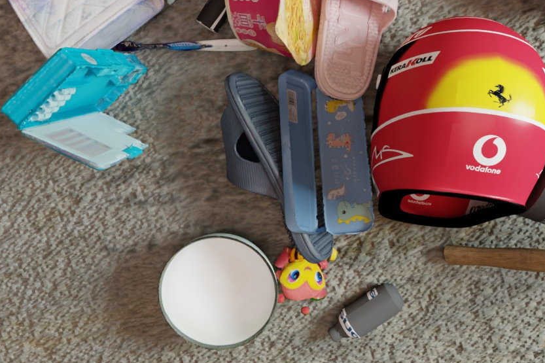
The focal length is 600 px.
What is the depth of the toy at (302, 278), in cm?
81.5
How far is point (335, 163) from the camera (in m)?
0.733
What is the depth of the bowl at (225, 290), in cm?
80.0
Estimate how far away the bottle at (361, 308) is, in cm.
82.5
